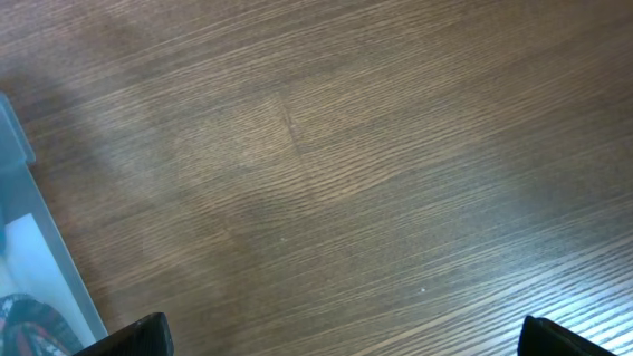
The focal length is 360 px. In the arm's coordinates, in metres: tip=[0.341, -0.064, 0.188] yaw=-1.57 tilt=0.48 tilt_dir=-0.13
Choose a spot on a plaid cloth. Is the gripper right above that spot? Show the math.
Plaid cloth: at (38, 339)
Spot straight below the gripper: (338, 253)
Offset right in the image ≈ -0.210 m
Offset up in the image ≈ -0.057 m
Image right, in the arm's axes = (cos(yaw), sin(yaw)) = (cos(-1.57), sin(-1.57)) = (0.001, -1.000)
Image up, in the arm's axes = (-sin(yaw), cos(yaw)) = (1.000, 0.001)
Move = offset right · image right + offset up · image up = -0.210 · (0.001, -1.000) + (-0.057) · (1.000, 0.001) = (-0.057, 0.210) m
New position = tip + move = (0.341, -0.064) + (-0.057, 0.210) = (0.284, 0.146) m
Distance to move = √((-0.057)² + 0.210²) = 0.218 m
Lined up (within 0.02 m)? 0.218 ≥ 0.02, so no
